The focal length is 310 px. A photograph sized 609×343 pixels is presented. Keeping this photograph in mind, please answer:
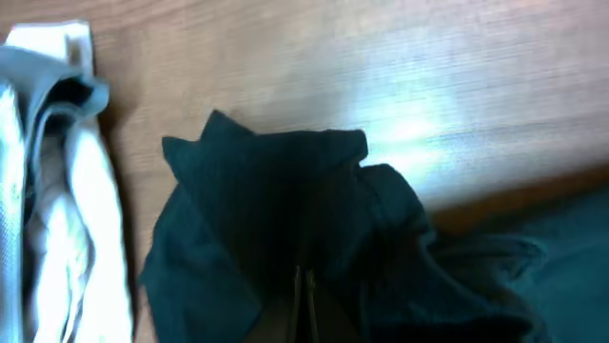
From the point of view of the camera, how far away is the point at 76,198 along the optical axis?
21.8 cm

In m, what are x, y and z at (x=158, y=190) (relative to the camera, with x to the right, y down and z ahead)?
(-0.122, 0.015, 0.254)

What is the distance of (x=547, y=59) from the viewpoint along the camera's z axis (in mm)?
222

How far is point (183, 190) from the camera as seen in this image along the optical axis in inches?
9.61

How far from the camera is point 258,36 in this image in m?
0.242

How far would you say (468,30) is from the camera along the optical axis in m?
0.227

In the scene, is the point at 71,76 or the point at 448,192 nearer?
the point at 71,76

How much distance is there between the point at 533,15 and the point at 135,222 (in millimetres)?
346

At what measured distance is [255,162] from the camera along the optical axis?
0.767ft

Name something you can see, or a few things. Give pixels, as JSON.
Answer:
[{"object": "bunched black cloth", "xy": [276, 199]}]

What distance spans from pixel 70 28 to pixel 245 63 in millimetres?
144

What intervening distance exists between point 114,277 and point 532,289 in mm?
300

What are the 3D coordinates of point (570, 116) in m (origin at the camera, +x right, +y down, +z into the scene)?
(0.192, -0.040, 0.222)

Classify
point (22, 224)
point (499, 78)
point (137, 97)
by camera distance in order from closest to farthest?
point (22, 224) < point (499, 78) < point (137, 97)

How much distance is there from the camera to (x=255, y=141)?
0.777ft

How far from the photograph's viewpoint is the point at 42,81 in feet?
0.555

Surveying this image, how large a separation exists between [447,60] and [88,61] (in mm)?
282

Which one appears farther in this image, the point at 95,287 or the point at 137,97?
the point at 137,97
